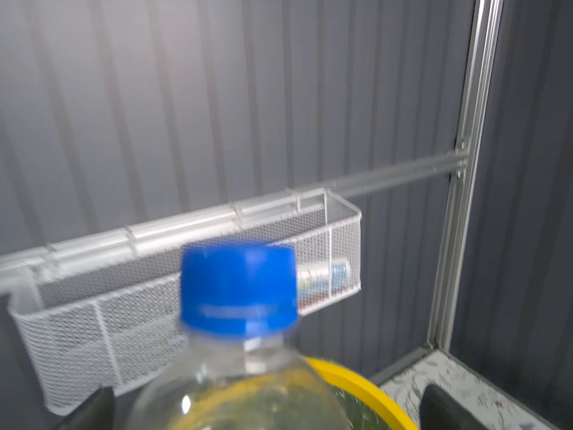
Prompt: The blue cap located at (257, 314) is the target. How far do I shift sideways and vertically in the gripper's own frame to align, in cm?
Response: left: 0.1 and up: 2.9

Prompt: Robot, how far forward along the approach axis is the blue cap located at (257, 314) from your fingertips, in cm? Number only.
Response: 0.6

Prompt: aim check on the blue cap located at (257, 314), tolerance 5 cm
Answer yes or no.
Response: Yes

